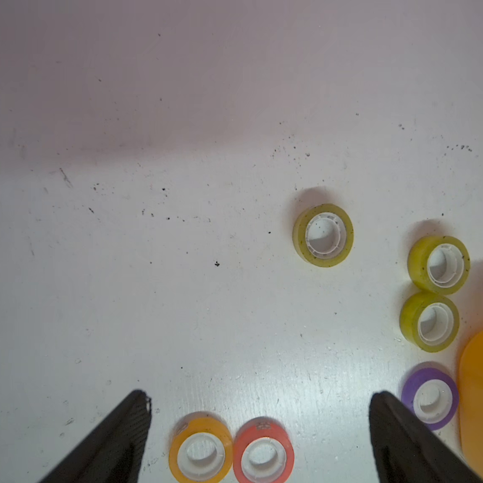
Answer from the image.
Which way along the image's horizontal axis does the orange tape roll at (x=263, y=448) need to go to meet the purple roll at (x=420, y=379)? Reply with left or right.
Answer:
Right.
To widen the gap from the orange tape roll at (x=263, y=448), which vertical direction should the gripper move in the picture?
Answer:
Up.
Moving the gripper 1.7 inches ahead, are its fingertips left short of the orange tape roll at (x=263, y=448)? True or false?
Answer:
True.
